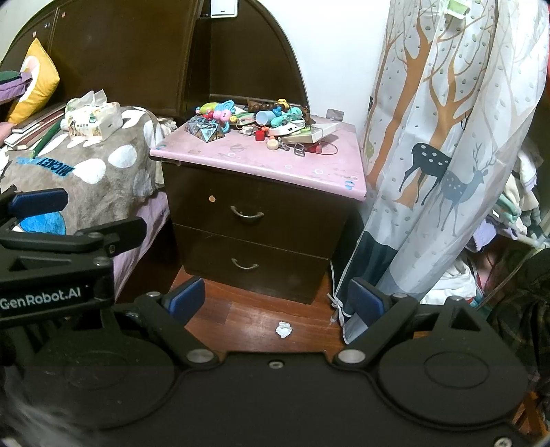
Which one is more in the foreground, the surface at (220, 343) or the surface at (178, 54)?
the surface at (178, 54)
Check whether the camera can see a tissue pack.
yes
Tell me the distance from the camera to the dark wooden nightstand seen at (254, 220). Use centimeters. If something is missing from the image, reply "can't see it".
approximately 58.6 cm
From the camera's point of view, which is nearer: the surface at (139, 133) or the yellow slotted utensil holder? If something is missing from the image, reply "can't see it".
can't see it
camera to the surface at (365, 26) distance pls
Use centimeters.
approximately 53.9 cm
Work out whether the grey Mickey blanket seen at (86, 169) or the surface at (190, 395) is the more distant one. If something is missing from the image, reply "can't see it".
the grey Mickey blanket seen at (86, 169)
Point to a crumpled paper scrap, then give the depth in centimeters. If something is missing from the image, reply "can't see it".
(283, 329), 73.2 cm
